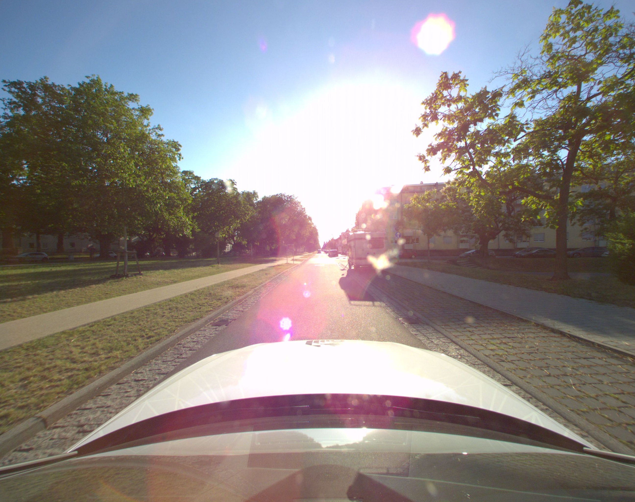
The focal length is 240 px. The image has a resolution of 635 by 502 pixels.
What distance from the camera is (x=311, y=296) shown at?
789 centimetres

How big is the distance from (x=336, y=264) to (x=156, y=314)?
70.0 feet

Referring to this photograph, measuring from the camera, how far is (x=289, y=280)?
1214cm

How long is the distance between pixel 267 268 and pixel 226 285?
30.3 feet

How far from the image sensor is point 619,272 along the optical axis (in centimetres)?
847

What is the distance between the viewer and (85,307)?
5.92m

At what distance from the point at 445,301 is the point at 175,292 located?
28.4 ft

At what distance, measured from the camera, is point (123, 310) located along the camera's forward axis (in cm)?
562

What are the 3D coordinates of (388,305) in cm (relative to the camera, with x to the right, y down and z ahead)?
(192, 158, 682)

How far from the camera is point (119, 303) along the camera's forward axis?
635 centimetres

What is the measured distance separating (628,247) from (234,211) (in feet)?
67.5

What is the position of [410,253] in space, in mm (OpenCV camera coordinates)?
(14437, 655, 38729)

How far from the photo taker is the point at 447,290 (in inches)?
327

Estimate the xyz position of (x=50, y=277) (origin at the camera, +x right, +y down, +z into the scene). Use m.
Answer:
(-13.68, 1.38, 11.96)

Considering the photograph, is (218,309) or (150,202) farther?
(150,202)

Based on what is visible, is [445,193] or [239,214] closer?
[239,214]

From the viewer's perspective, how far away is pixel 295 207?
4733 cm

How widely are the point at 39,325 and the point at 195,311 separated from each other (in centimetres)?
265

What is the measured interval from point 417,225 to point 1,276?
26053mm

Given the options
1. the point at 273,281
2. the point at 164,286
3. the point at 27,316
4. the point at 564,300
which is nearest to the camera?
the point at 27,316

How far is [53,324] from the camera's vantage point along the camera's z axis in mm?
4610

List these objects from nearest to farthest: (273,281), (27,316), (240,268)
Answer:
(27,316), (273,281), (240,268)
